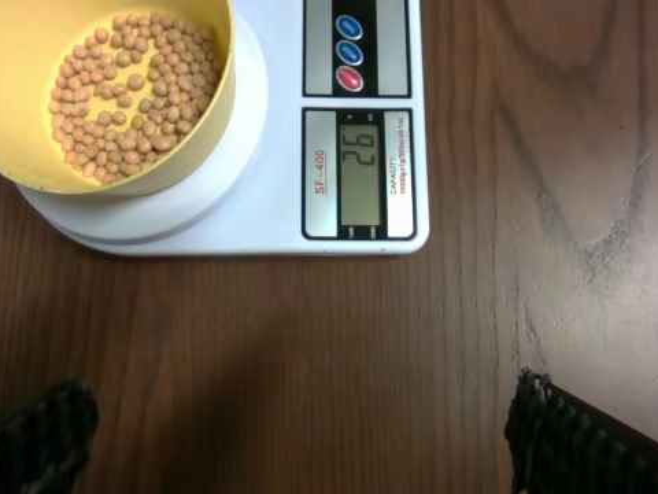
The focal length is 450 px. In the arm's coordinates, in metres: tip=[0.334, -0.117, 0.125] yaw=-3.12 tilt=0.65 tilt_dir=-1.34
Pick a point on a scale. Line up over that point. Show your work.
Scale: pixel (306, 187)
Going straight down, the gripper lands at: (342, 361)
Error right in the image ≈ -0.016 m
Error up in the image ≈ 0.083 m
Image right, in the arm's axes = (cos(yaw), sin(yaw)) = (cos(-3.12), sin(-3.12)) = (-1.000, -0.022)
Image up, in the arm's axes = (-sin(yaw), cos(yaw)) = (0.022, -1.000)
Move = error right × image right + error up × image up = -0.016 × (-1.000, -0.022) + 0.083 × (0.022, -1.000) = (0.018, -0.083) m
New position = tip + move = (0.334, -0.117) + (0.018, -0.083) = (0.352, -0.200) m
Distance to move = √(0.018² + (-0.083)²) = 0.085 m
Lined up before moving (within 0.02 m)? 0.085 ≥ 0.02, so no
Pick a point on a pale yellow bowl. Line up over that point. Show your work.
Pale yellow bowl: pixel (17, 34)
Going straight down, the gripper lands at: (342, 361)
Error right in the image ≈ -0.141 m
Error up in the image ≈ 0.145 m
Image right, in the arm's axes = (cos(yaw), sin(yaw)) = (cos(-3.12), sin(-3.12)) = (-1.000, -0.022)
Image up, in the arm's axes = (-sin(yaw), cos(yaw)) = (0.022, -1.000)
Move = error right × image right + error up × image up = -0.141 × (-1.000, -0.022) + 0.145 × (0.022, -1.000) = (0.144, -0.142) m
New position = tip + move = (0.334, -0.117) + (0.144, -0.142) = (0.478, -0.259) m
Distance to move = √(0.144² + (-0.142)²) = 0.202 m
Lined up before moving (within 0.02 m)? 0.202 ≥ 0.02, so no
